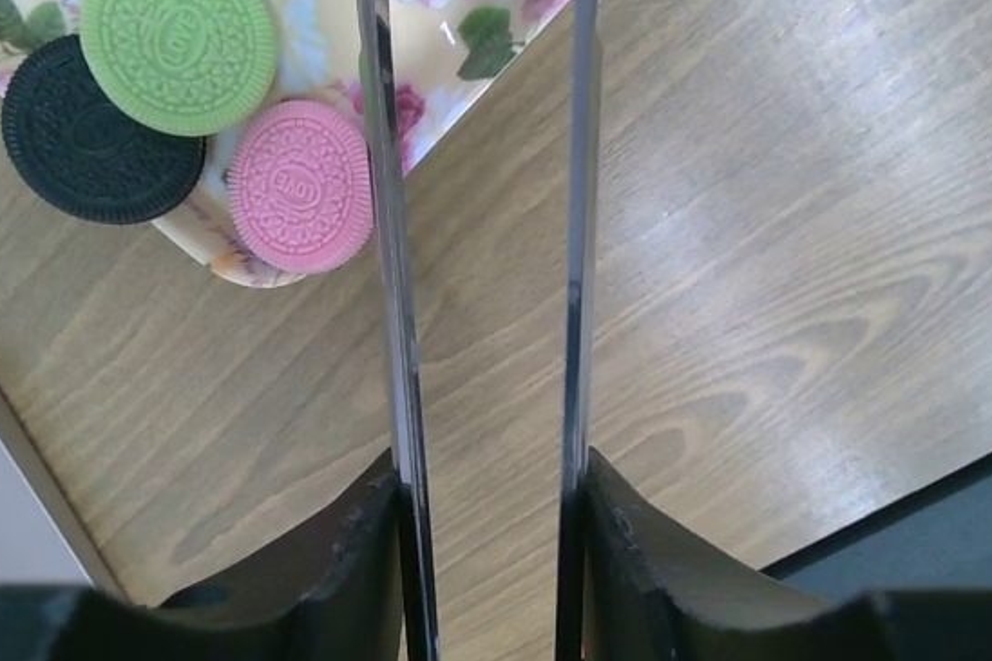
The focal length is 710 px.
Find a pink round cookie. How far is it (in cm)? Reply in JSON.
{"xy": [299, 172], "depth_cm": 18.5}
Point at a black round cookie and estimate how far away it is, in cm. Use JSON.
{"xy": [89, 160], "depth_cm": 17.6}
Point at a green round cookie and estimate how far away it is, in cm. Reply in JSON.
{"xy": [178, 33], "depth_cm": 16.9}
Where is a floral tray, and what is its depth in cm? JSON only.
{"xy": [471, 0], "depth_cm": 17.7}
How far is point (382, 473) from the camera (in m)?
0.127
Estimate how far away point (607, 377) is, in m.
0.228
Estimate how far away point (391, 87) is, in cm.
18.8
